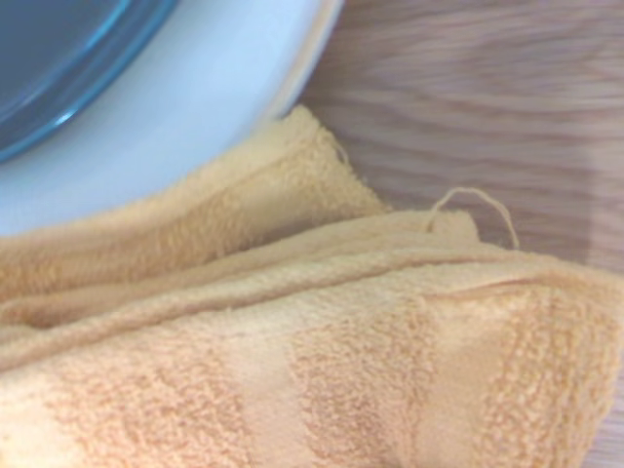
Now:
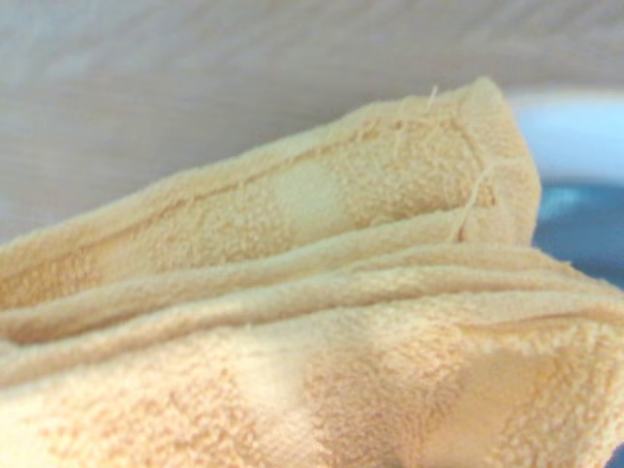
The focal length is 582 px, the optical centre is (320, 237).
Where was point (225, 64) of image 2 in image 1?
out of view
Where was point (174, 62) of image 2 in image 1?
out of view
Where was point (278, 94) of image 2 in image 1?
out of view
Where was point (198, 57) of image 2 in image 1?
out of view
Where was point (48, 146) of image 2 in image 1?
out of view
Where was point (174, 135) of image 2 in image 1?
out of view
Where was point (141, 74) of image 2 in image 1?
out of view
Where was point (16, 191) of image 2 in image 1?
out of view
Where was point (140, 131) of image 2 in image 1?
out of view
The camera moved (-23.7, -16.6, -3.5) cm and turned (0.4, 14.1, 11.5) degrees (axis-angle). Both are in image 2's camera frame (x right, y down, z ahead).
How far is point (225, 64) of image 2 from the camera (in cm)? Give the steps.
Match in image 1: out of view, so can't triangulate
Estimated depth ≈ 17.1 cm
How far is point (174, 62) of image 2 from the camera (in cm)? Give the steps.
Match in image 1: out of view, so can't triangulate
Estimated depth ≈ 17.0 cm
